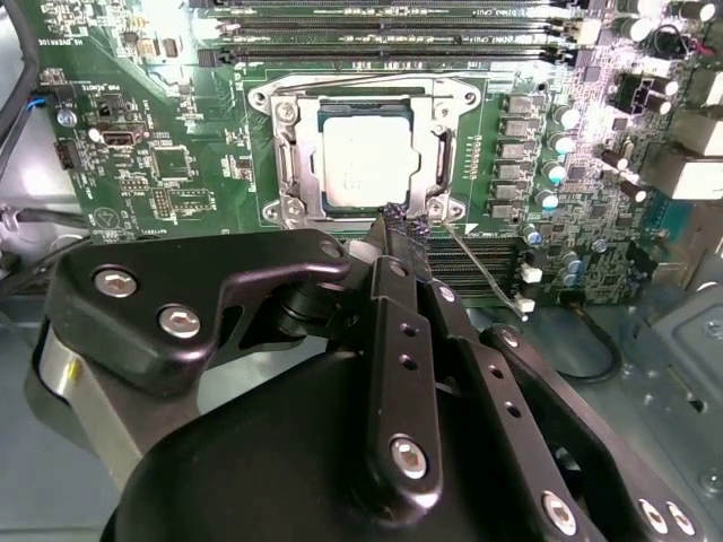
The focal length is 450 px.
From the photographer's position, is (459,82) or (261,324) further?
(459,82)

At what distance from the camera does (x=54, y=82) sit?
0.631 feet

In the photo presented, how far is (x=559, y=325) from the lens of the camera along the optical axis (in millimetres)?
253

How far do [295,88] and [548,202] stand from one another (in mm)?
131

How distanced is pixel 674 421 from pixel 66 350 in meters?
0.224

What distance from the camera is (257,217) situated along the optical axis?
0.751 feet

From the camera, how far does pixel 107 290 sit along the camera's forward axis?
0.229ft

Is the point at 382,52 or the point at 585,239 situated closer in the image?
the point at 382,52

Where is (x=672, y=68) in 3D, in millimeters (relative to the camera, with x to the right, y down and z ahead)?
(137, -88, 194)

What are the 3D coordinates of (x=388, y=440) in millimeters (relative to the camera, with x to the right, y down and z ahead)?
(4, 24, 63)

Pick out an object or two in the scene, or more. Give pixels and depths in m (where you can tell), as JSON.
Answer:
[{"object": "cpu cover", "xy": [444, 154], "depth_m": 0.210}, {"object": "loose wire lever", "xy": [484, 270]}]

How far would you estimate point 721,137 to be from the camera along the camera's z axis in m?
0.185

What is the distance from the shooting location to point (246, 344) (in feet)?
0.334

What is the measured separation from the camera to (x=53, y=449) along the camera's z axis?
0.185 m

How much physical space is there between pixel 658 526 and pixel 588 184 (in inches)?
7.26

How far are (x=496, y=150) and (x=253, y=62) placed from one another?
0.384ft

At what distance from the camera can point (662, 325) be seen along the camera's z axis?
0.689 ft

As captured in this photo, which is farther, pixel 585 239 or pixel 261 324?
pixel 585 239
